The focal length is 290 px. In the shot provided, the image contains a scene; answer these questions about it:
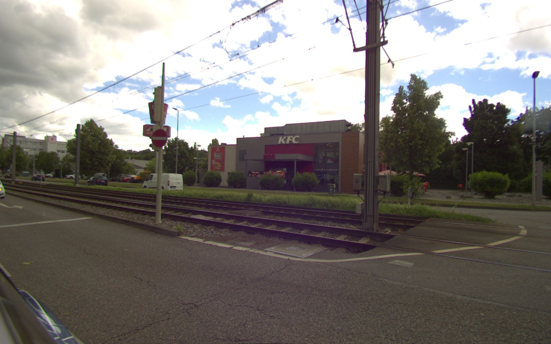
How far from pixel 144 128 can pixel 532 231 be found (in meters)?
53.6

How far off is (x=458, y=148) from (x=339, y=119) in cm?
1930

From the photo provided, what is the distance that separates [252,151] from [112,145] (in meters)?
30.3

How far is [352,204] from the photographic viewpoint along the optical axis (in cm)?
1258

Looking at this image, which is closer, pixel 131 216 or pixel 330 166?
pixel 131 216

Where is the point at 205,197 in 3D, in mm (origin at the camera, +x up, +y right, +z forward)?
(-1650, -4210, 18369)

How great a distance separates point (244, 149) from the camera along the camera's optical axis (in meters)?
45.4

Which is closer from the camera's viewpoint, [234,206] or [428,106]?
[234,206]

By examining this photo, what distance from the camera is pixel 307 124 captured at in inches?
1642

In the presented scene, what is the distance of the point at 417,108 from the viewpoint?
68.8 feet

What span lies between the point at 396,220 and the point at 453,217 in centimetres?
248

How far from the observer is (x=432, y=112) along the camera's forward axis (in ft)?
71.5

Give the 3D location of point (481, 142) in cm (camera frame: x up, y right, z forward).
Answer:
(399, 3023, 4106)

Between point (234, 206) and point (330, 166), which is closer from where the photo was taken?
point (234, 206)

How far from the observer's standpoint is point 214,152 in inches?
1903

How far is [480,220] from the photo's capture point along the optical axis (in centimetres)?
907

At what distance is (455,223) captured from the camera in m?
8.44

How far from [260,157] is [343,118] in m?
12.6

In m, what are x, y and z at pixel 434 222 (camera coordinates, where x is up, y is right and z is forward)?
(-1.49, 4.91, 8.61)

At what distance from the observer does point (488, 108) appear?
42.5m

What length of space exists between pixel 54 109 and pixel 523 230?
95.7 ft

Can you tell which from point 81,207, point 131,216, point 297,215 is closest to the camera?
point 131,216

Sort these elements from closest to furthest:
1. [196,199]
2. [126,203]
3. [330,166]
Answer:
[126,203] → [196,199] → [330,166]
